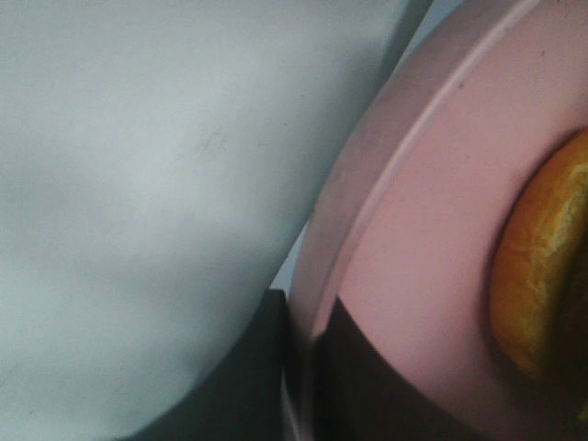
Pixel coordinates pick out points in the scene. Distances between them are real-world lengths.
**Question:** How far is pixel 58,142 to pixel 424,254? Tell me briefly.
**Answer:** About 13.5 cm.

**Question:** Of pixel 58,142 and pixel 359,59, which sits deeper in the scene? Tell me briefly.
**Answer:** That's pixel 359,59.

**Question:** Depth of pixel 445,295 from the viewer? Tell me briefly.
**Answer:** Estimated at 13.5 cm.

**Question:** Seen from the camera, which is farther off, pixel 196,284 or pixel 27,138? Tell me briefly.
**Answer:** pixel 196,284

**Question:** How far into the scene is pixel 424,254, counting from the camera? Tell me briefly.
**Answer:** It's about 12.6 cm away.

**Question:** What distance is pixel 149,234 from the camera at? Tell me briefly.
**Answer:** I'd say 19.8 cm.

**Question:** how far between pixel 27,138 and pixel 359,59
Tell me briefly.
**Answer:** 15.0 cm or so.

